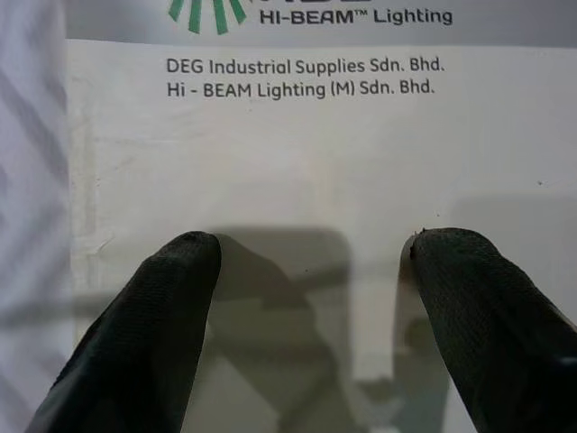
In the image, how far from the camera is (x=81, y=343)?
0.061 m

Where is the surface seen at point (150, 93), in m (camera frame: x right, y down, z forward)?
(-0.041, -0.036, 0.105)

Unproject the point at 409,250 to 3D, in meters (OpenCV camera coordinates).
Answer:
(0.035, 0.010, 0.108)

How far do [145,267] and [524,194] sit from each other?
0.107 metres

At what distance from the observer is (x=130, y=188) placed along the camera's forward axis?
0.105 metres

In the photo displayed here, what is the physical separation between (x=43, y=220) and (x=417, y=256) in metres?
0.105

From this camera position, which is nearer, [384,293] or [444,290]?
[444,290]

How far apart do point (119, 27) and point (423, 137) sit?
0.095 metres

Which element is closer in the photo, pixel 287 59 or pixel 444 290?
pixel 444 290

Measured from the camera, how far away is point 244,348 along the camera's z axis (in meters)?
0.104

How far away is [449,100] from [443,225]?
3.7 cm

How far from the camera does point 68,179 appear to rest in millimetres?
104

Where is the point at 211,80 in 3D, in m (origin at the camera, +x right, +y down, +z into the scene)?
(-0.023, -0.039, 0.105)

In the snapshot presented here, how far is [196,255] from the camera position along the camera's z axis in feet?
0.279

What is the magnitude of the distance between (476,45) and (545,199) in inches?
2.02

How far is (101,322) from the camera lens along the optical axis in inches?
2.47

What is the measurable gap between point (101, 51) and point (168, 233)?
0.188 ft

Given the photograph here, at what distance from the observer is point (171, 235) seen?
0.348ft

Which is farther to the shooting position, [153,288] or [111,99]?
[111,99]

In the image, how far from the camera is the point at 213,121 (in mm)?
104

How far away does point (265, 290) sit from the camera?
0.105m
